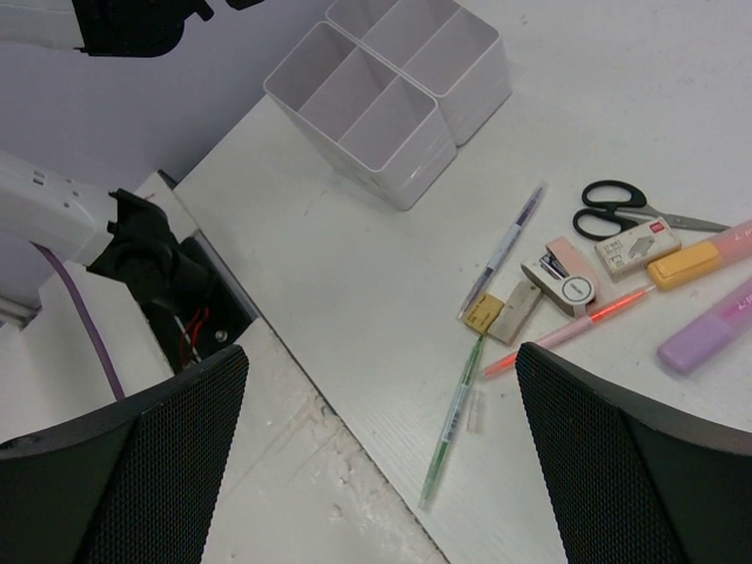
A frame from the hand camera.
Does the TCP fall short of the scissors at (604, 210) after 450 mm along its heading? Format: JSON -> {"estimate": false}
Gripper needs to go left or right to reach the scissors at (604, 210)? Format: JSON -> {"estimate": "right"}
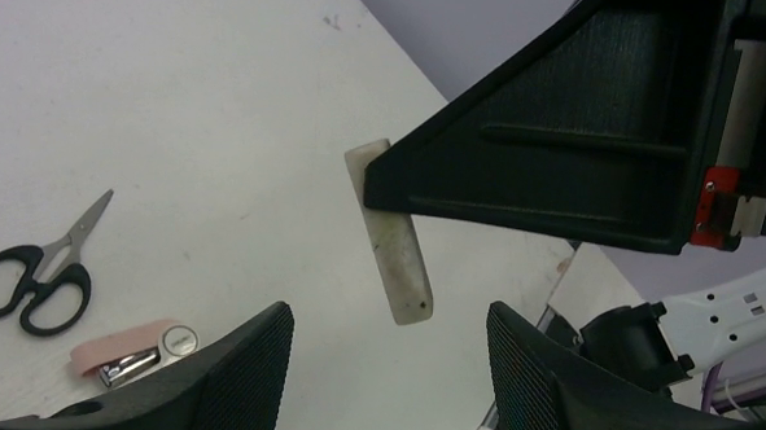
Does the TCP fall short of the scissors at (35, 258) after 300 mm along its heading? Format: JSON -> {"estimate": false}
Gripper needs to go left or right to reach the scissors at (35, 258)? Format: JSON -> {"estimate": "left"}
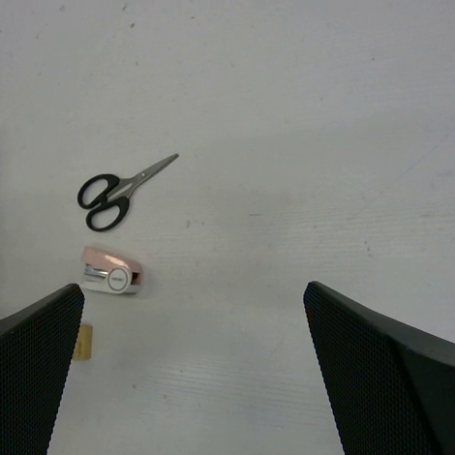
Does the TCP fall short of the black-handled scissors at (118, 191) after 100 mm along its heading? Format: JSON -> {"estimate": true}
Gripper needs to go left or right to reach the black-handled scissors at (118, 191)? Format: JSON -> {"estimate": "left"}
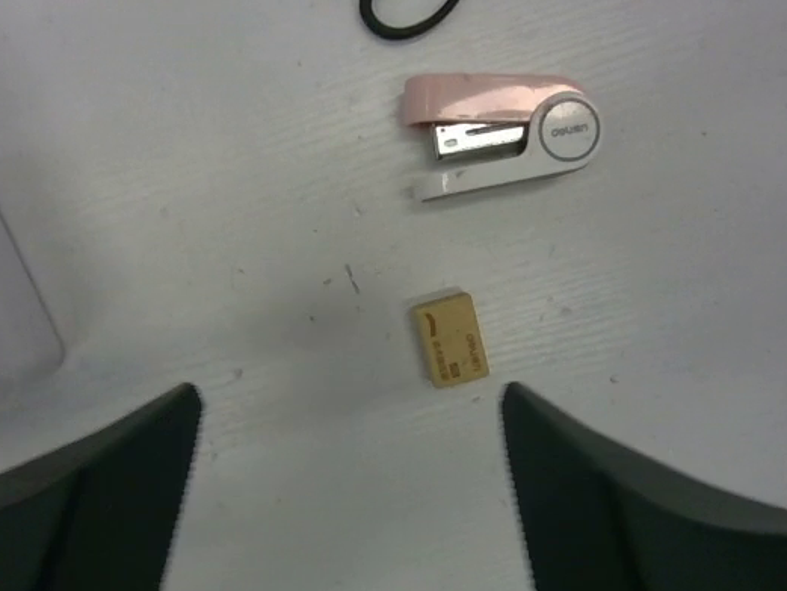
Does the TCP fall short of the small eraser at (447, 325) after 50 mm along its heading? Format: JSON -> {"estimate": true}
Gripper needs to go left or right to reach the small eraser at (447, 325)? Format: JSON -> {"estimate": "right"}
